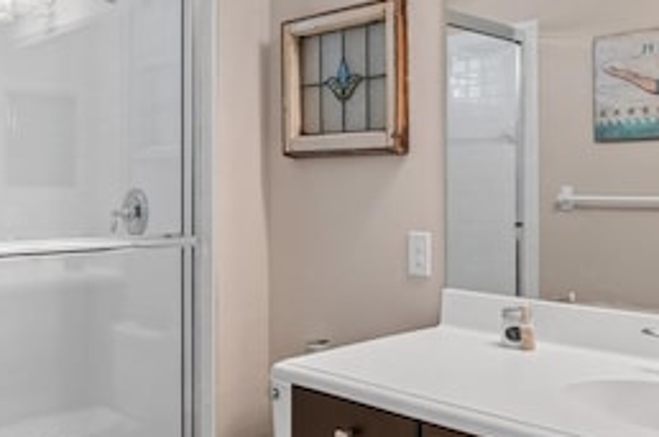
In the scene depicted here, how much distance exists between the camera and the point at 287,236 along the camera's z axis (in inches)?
101

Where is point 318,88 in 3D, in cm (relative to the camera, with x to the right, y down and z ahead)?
(-2, -42, 241)

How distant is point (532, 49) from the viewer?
1776 millimetres

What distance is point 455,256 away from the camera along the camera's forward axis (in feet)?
6.61

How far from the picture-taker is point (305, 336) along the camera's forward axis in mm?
2514

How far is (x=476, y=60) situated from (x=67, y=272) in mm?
1485

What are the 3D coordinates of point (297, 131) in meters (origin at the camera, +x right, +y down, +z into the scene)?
(-0.09, -0.29, 2.46)

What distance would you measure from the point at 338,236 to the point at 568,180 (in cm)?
86

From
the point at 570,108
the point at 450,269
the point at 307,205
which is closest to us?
the point at 570,108

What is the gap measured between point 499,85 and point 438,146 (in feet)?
0.87

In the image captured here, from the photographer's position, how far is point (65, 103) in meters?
2.51

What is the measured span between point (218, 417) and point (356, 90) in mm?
1168

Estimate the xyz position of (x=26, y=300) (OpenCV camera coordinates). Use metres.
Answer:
(-0.92, 0.24, 2.51)

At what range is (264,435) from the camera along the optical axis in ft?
8.85

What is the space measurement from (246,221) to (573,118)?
1270mm

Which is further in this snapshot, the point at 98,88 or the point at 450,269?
the point at 98,88

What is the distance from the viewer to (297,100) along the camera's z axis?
8.09ft

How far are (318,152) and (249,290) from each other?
0.56m

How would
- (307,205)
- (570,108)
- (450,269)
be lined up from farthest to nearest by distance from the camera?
1. (307,205)
2. (450,269)
3. (570,108)

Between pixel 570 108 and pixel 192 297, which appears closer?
pixel 570 108

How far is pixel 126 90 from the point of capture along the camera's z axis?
260 centimetres

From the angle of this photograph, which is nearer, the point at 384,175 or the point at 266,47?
the point at 384,175

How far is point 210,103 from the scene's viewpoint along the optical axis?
2.55m
